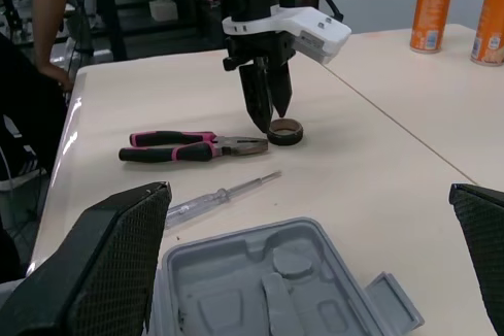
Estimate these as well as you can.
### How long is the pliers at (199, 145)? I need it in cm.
15.2

